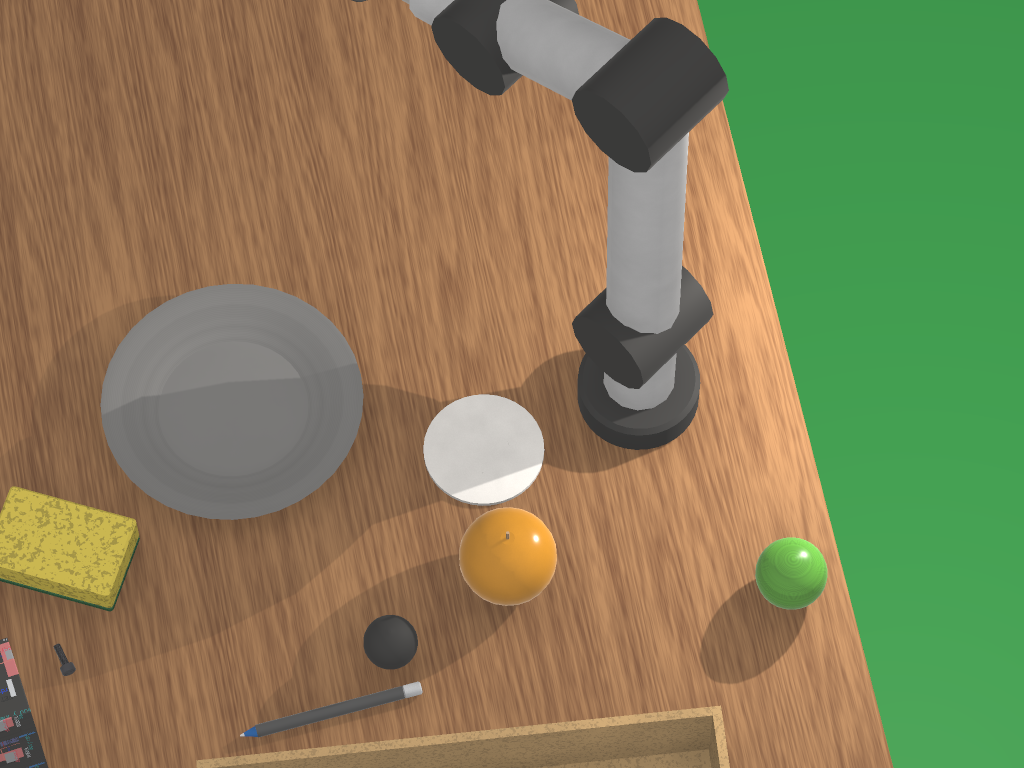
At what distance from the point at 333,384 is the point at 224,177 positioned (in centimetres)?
22.1

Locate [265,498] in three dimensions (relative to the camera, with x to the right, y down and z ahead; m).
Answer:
(-0.197, 0.091, 3.081)

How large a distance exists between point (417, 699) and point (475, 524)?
0.473ft

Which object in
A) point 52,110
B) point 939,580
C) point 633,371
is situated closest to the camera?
point 633,371

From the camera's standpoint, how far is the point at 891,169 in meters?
4.090

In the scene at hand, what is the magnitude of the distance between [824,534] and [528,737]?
1.040ft

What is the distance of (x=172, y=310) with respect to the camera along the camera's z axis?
10.347 feet

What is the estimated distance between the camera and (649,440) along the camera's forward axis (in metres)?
3.097

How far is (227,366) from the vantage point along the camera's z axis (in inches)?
123.85

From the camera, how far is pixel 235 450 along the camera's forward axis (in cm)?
311.2

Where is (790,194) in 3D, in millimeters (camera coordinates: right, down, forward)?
(294, -200, 4077)

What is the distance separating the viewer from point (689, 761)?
2.994 metres

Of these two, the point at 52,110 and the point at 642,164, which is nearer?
the point at 642,164

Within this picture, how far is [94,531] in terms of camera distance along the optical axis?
304.8 cm

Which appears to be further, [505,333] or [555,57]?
[505,333]

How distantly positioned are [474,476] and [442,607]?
0.115 m

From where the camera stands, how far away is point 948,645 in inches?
151.56
